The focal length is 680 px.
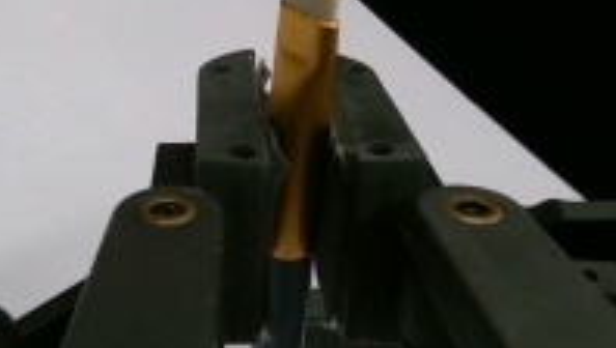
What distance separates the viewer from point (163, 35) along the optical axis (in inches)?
14.68

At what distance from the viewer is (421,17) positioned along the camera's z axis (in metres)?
1.12

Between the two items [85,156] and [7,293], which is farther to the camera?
[85,156]

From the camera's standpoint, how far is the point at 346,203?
8.5 centimetres

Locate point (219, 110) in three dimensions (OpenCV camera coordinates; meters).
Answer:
(-0.012, -0.009, 0.093)

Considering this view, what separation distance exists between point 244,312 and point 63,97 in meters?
0.24

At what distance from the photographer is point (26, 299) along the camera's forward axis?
226 mm

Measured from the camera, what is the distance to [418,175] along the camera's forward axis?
85mm

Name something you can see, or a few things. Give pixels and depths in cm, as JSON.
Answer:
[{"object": "paintbrush", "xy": [300, 104], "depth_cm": 9.2}]

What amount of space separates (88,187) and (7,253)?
48 millimetres

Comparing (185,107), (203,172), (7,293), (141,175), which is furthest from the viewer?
(185,107)

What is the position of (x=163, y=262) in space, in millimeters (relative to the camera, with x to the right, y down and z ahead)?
(-14, 9, 66)

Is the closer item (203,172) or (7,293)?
(203,172)

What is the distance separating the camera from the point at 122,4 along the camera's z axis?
37.2cm

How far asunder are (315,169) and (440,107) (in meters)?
0.42

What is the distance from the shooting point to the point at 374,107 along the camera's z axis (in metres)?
0.10

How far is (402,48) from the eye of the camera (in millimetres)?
537
